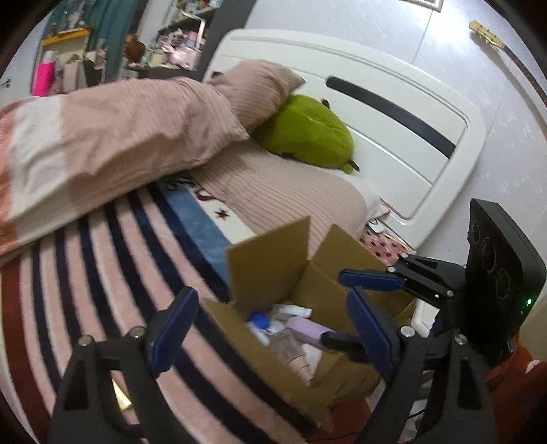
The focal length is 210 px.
The distance between the camera and the white headboard at x=392, y=137 comes out to 56.7 centimeters.
The distance between the camera and the spot at pixel x=178, y=223 comes out to 42.5 centimeters.
The distance between the camera and the spot at pixel x=301, y=207 comes out to 45.0 centimeters.
The distance between the camera and the spot at pixel x=310, y=351 comes out to 27.9 centimeters.
The distance between the camera and the spot at pixel x=262, y=397 comes out to 22.6 centimeters.
